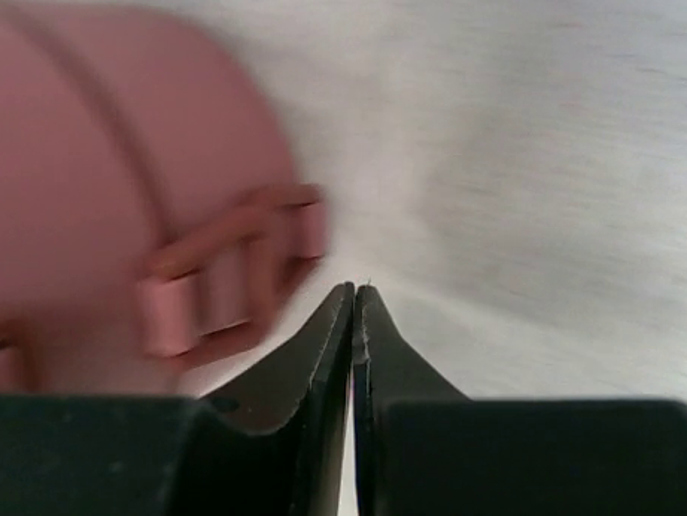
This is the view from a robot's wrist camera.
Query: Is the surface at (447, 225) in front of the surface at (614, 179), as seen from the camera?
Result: no
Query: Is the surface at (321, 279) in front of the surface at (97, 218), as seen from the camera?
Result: no
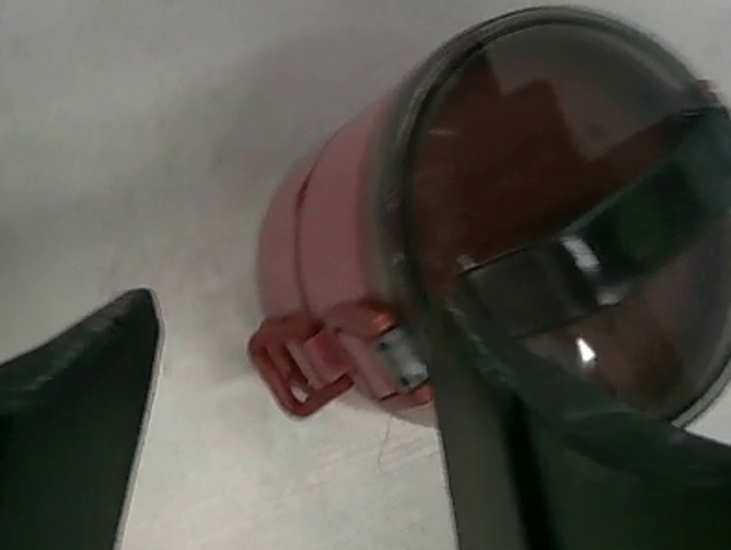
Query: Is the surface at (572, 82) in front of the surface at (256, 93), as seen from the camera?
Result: yes
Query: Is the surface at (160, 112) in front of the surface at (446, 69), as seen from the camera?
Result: no
